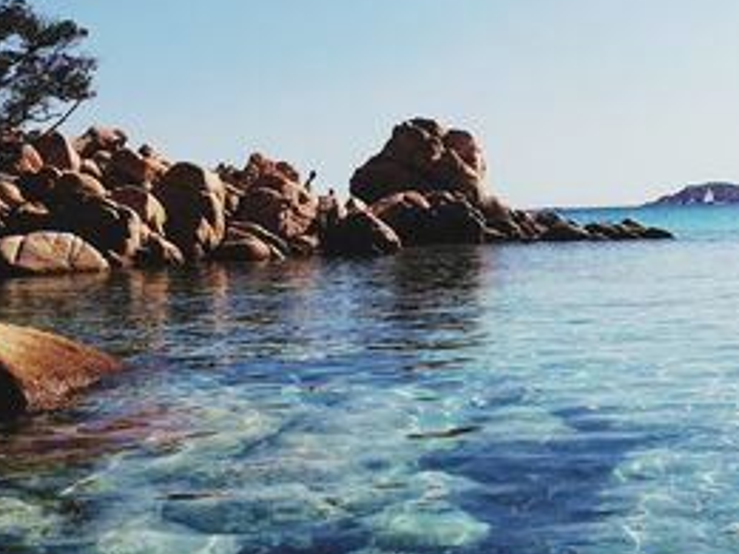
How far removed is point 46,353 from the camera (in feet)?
50.0

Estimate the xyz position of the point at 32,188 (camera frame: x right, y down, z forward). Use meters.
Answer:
(-13.79, -3.61, 48.63)

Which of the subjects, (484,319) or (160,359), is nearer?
(160,359)

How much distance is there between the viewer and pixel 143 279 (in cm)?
3725

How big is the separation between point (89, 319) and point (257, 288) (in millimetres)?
9649

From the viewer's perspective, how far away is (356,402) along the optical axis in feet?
46.9

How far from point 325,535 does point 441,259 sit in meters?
40.1

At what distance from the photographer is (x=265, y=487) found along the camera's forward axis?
1002 cm

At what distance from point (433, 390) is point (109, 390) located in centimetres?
412

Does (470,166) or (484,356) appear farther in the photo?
(470,166)

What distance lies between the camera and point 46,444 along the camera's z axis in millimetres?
11785

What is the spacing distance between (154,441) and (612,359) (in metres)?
8.31

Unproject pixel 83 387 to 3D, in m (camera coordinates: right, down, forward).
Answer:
(-3.66, 1.42, 15.28)

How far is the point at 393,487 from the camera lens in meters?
10.0

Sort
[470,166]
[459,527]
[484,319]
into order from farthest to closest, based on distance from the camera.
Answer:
1. [470,166]
2. [484,319]
3. [459,527]

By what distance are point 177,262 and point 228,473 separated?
36186 mm

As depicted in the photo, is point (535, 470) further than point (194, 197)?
No

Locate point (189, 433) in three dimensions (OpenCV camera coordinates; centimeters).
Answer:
(-187, 162, 1239)

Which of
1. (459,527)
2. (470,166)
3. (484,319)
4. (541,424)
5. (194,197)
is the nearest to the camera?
(459,527)

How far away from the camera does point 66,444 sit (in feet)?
38.7

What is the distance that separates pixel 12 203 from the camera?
46993 millimetres

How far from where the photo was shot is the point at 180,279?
37506 millimetres

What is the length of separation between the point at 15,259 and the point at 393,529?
33092 mm
